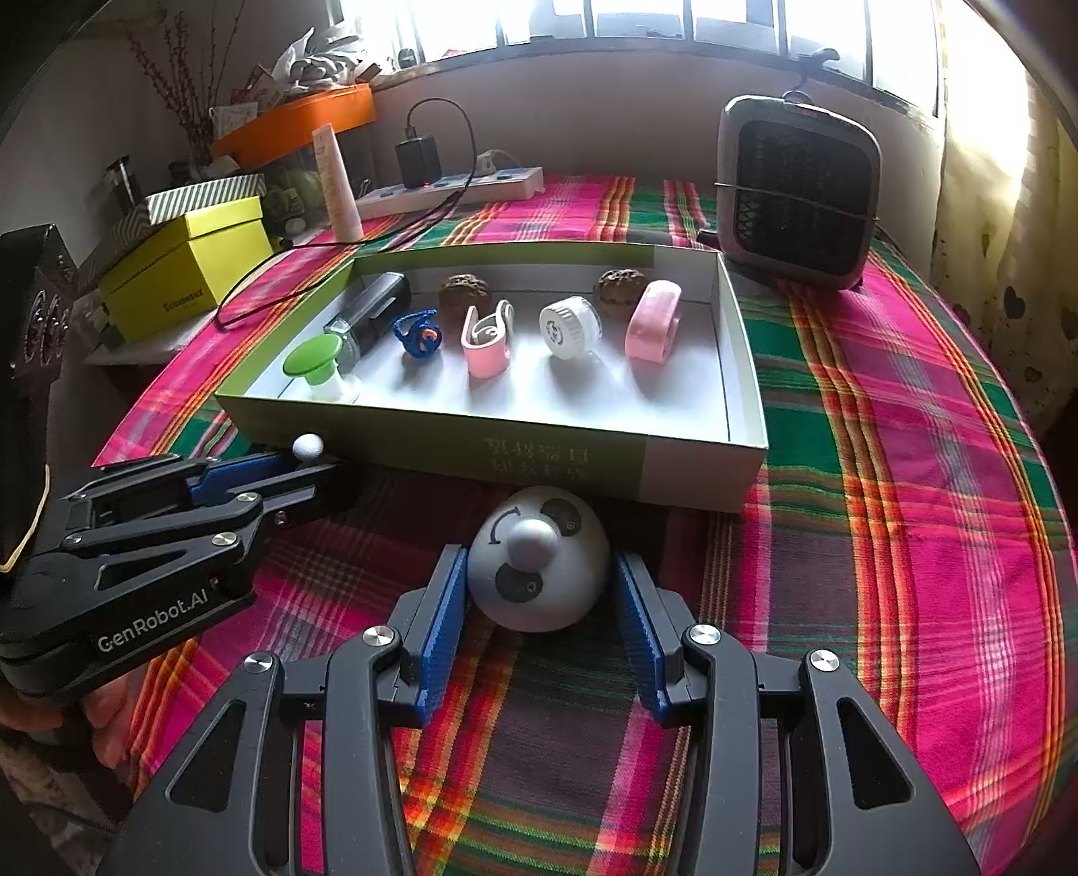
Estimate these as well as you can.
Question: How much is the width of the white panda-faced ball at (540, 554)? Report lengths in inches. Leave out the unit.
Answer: 1.6

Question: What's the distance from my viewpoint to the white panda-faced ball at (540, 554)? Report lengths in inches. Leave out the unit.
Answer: 4.2

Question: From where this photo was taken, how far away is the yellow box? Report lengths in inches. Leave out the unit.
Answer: 14.2

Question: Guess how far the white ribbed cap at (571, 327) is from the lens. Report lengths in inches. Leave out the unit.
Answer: 7.0

